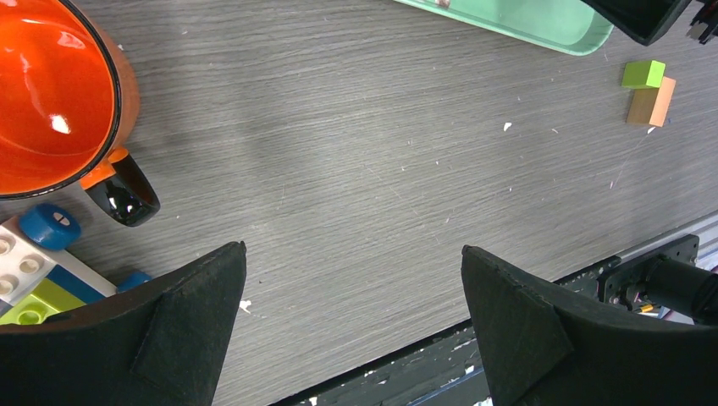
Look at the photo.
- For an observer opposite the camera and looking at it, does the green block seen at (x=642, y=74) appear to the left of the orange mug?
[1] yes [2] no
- 1
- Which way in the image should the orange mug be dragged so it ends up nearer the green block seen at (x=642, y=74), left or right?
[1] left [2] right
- 2
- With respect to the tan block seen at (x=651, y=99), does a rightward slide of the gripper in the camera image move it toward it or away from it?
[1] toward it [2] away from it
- 1
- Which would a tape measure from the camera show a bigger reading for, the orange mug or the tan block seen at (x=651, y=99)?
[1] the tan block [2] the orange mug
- 1
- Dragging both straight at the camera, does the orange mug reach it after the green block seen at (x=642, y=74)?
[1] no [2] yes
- 1
